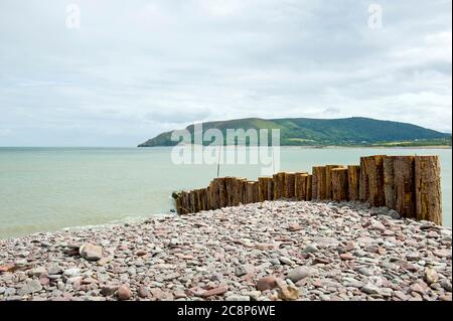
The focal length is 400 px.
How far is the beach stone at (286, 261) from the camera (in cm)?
560.2
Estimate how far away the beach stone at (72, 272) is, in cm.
552.3
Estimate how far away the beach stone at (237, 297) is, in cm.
474.2
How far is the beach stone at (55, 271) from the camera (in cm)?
561.7
